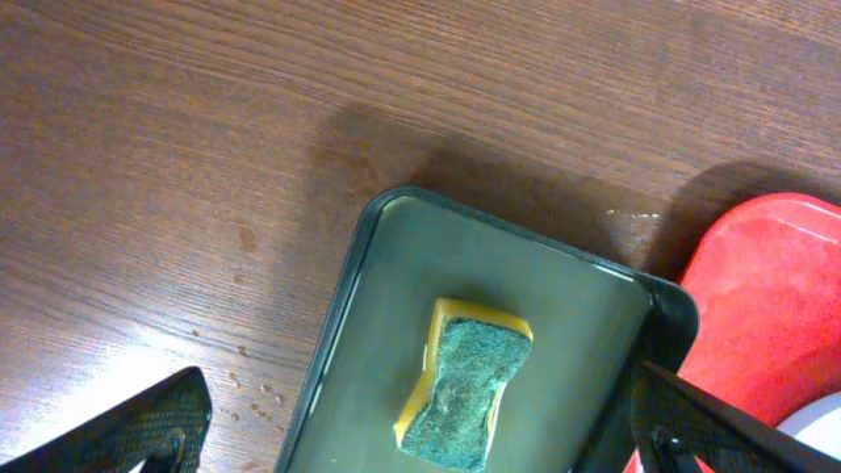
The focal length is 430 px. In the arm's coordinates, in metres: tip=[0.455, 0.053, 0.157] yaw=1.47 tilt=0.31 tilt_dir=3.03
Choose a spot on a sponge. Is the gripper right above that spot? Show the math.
Sponge: at (480, 337)
Going straight down, the gripper lands at: (419, 253)
Error right in the image ≈ 0.033 m
Error up in the image ≈ -0.041 m
Image right, in the arm's axes = (cos(yaw), sin(yaw)) = (cos(1.47), sin(1.47)) = (0.101, 0.995)
Image up, in the arm's axes = (-sin(yaw), cos(yaw)) = (-0.995, 0.101)
Move = error right · image right + error up · image up = 0.033 · (0.101, 0.995) + (-0.041) · (-0.995, 0.101) = (0.044, 0.029) m
New position = tip + move = (0.455, 0.053) + (0.044, 0.029) = (0.499, 0.082) m
Distance to move = √(0.044² + 0.029²) = 0.053 m
Lined up (within 0.02 m)? 0.053 ≥ 0.02, so no
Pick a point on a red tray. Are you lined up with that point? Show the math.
Red tray: at (760, 281)
Going straight down, the gripper lands at: (419, 253)
Error right in the image ≈ 0.211 m
Error up in the image ≈ -0.017 m
Image right, in the arm's axes = (cos(yaw), sin(yaw)) = (cos(1.47), sin(1.47)) = (0.101, 0.995)
Image up, in the arm's axes = (-sin(yaw), cos(yaw)) = (-0.995, 0.101)
Move = error right · image right + error up · image up = 0.211 · (0.101, 0.995) + (-0.017) · (-0.995, 0.101) = (0.038, 0.208) m
New position = tip + move = (0.455, 0.053) + (0.038, 0.208) = (0.493, 0.261) m
Distance to move = √(0.038² + 0.208²) = 0.211 m
Lined up (within 0.02 m)? 0.211 ≥ 0.02, so no
